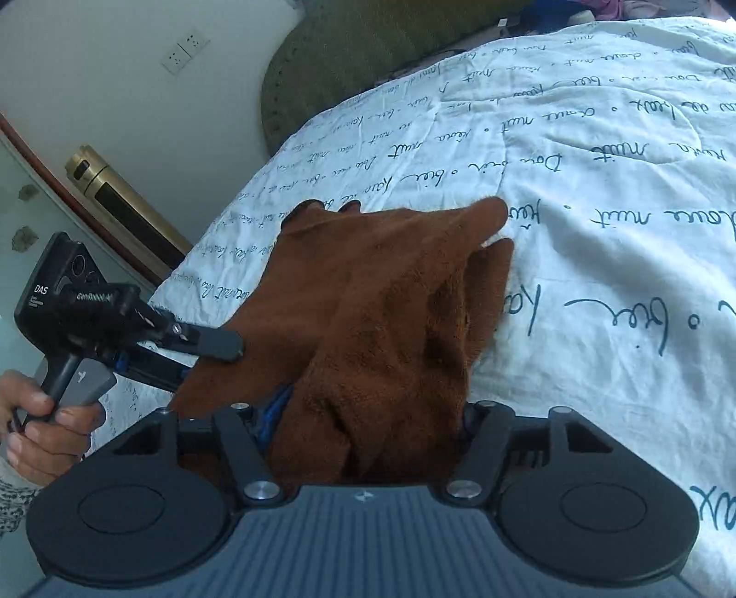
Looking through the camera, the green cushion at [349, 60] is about 88 centimeters away.
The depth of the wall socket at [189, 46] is 79 centimeters.
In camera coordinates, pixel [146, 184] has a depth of 105 centimeters.
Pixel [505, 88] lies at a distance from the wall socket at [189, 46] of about 109 centimeters.
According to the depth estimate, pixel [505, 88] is 30 centimeters from the camera.
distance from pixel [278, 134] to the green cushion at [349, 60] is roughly 34 centimeters
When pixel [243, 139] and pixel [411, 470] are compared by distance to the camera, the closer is pixel [411, 470].
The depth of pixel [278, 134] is 101 centimeters.
